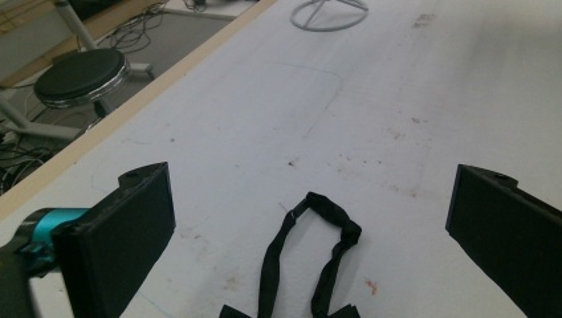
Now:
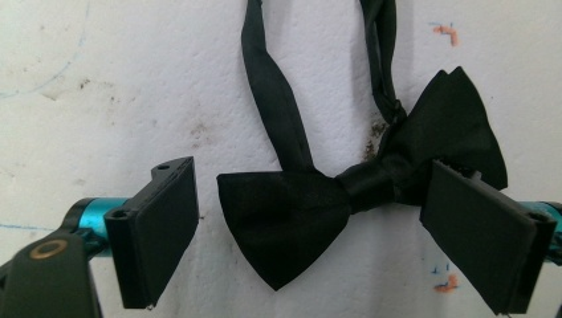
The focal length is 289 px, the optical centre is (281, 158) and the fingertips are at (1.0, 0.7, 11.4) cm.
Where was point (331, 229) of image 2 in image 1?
out of view
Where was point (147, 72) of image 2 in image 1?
[225, 243]
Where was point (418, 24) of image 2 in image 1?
[358, 275]
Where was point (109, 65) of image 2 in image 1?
[211, 233]
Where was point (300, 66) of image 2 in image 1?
[291, 271]
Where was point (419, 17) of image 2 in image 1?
[360, 271]
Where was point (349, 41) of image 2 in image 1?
[319, 269]
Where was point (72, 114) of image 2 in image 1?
[185, 248]
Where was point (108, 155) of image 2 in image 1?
[187, 273]
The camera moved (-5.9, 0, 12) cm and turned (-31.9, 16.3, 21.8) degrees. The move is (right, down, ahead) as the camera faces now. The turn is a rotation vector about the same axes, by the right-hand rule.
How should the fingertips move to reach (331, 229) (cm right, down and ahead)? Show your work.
Match in image 1: out of view, so can't triangulate
Depth by eye ≈ 9.9 cm
Right of the camera = (x - centre x) × depth / focal length = (331 - 281) × 9.9 / 289 = 1.7 cm
Down from the camera = (y - centre y) × depth / focal length = (229 - 158) × 9.9 / 289 = 2.4 cm
Offset = (right, down, depth) - fingertips = (1.7, 2.4, 9.9) - (1.0, 0.7, 11.4) = (0.7, 1.7, -1.5) cm
Between the fingers? maybe
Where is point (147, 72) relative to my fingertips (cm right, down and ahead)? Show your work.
Match in image 1: (225, 243)
Lens distortion: small
With the camera's turn undone = (225, 243) rotated by (31.9, -16.3, -21.8) degrees = (142, 114)
Shift in y = 114 - 72 = 42 px
Pixels from centre = 114 - 158 = -44 px
Depth = (focal length × move down - pixels from centre × move ahead) / shift = (289 × 0 - (-44) × 12) / 42 = (0 - (-528)) / 42 = 528 / 42 = 12.6 cm
Right of the camera = (x - centre x) × depth / focal length = (147 - 281) × 12.6 / 289 = -5.8 cm
Down from the camera = (y - centre y) × depth / focal length = (72 - 158) × 12.6 / 289 = -3.7 cm
Offset = (right, down, depth) - fingertips = (-5.8, -3.7, 12.6) - (1.0, 0.7, 11.4) = (-6.8, -4.4, 1.2) cm
Between the fingers? no
